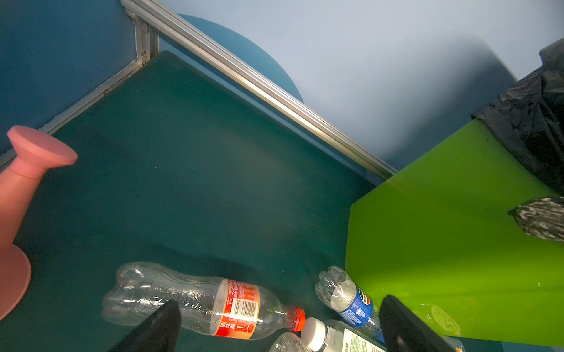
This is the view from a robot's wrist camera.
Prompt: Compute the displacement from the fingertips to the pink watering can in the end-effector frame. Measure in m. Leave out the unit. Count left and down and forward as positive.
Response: (+0.192, -0.041, +0.101)

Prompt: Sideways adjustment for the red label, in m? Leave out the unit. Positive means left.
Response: +0.041

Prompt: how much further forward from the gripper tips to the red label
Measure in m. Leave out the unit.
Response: 0.090

